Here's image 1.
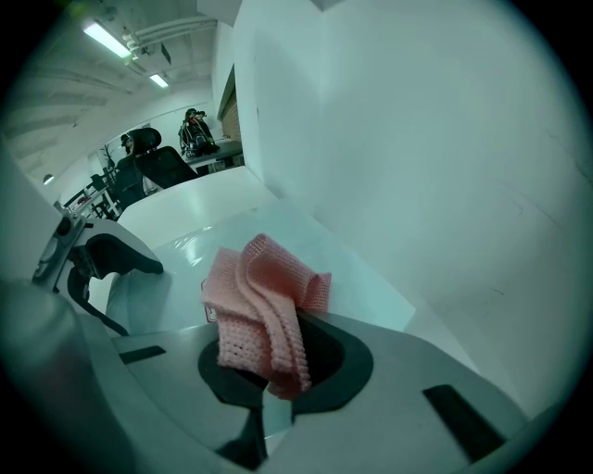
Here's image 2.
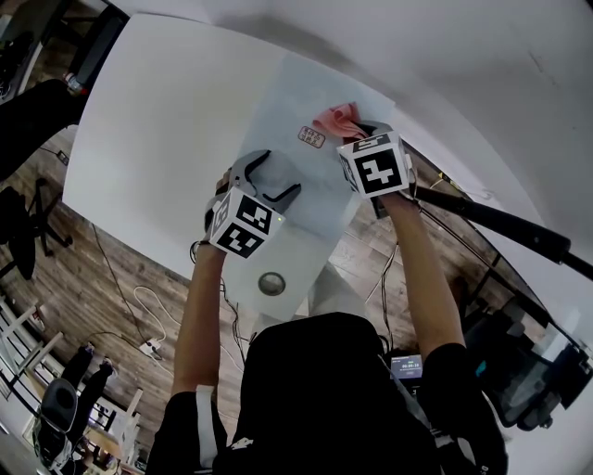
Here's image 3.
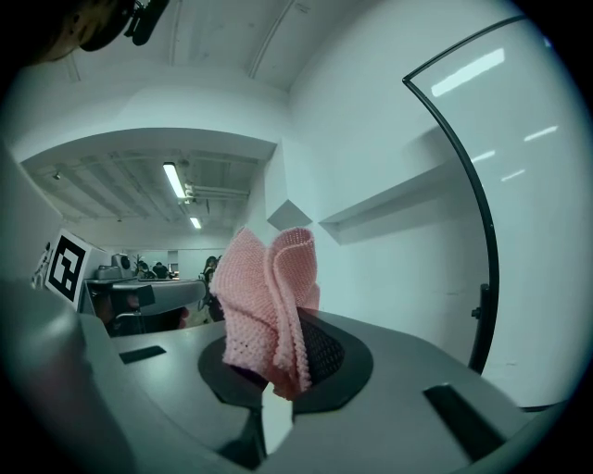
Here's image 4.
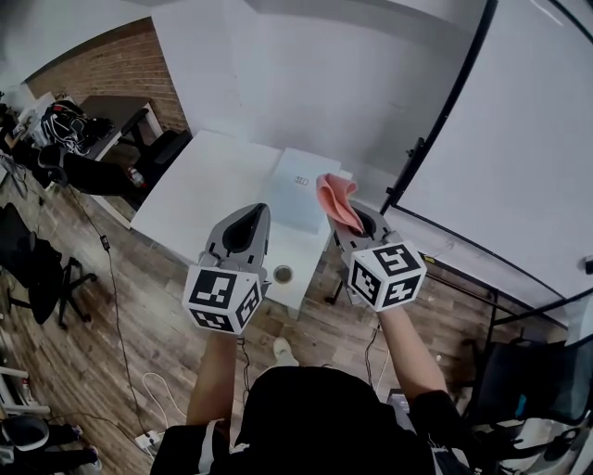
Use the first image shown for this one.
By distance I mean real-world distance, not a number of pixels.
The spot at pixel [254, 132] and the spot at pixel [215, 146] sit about 115.1 cm from each other.
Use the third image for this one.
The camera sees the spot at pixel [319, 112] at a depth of 77.0 cm.
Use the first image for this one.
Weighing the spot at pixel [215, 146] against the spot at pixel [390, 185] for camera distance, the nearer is the spot at pixel [390, 185].
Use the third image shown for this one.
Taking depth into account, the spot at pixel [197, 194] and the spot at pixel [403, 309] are 337.3 cm apart.
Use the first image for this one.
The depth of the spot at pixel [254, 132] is 36.4 cm.
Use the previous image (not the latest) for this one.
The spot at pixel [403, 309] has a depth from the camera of 51.7 cm.
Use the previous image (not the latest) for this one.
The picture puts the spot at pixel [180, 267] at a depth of 443.4 cm.
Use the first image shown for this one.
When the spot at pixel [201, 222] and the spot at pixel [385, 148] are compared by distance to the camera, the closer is the spot at pixel [385, 148].
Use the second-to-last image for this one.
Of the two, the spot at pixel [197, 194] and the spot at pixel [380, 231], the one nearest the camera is the spot at pixel [380, 231].
